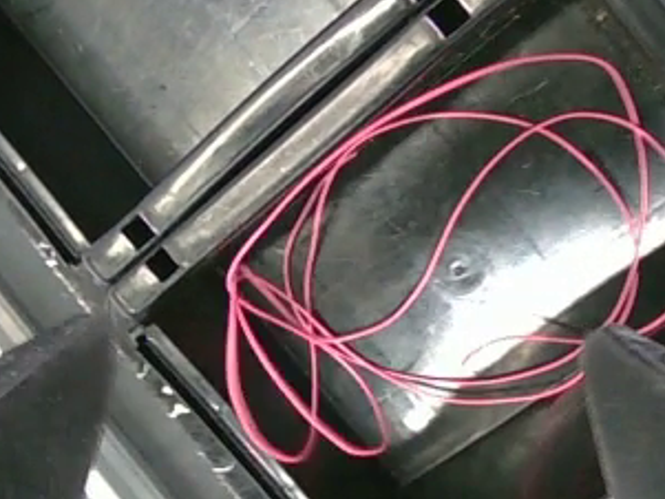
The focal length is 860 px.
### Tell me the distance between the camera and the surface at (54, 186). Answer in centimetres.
about 25.4cm

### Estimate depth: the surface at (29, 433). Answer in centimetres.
about 11.1cm

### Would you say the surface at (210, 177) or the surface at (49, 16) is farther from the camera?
the surface at (49, 16)

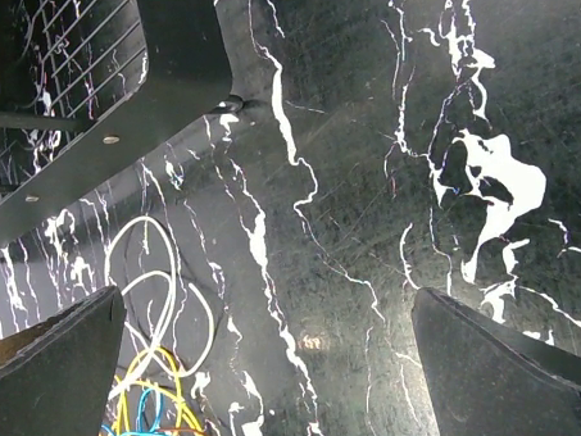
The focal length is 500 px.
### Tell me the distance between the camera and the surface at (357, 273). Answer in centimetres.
about 22.9cm

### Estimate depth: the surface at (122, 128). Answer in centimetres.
about 24.5cm

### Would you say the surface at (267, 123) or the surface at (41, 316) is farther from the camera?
the surface at (41, 316)

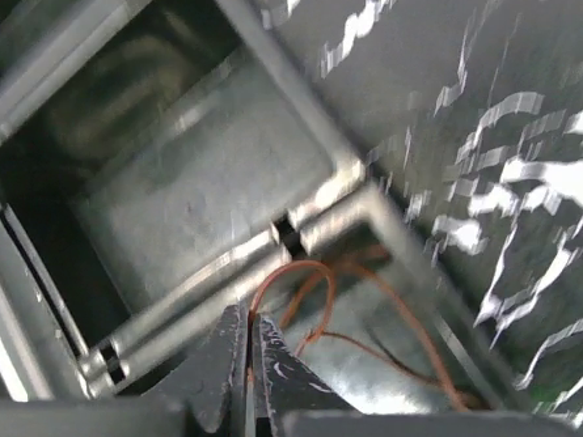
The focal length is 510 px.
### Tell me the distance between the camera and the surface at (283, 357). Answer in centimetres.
about 10.3cm

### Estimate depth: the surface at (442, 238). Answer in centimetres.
about 24.0cm

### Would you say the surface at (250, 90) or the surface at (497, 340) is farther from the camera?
the surface at (250, 90)

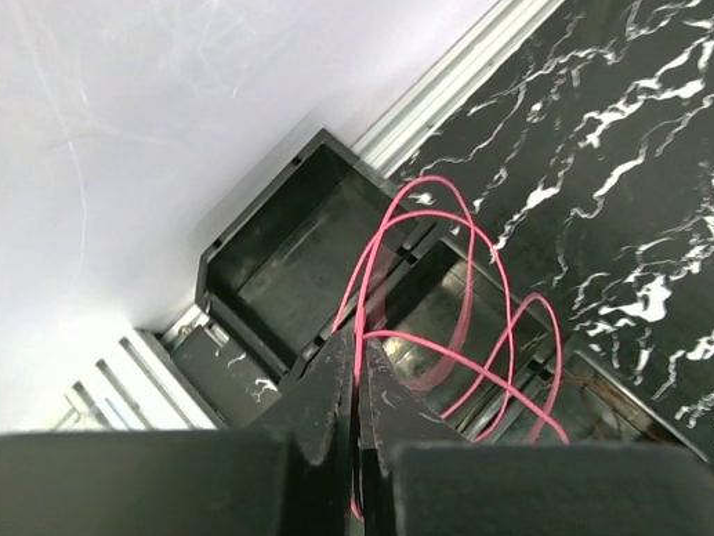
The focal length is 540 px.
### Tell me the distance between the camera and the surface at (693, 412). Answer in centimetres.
about 40.4cm

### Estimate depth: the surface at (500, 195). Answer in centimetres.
about 47.0cm

